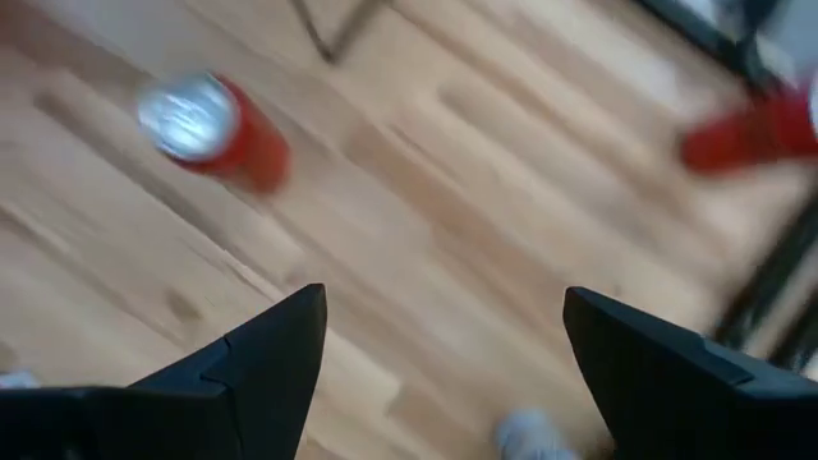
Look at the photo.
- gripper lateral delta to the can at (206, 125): Left 5 inches
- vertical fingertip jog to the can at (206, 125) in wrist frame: Up 1 inch
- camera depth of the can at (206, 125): 10 inches
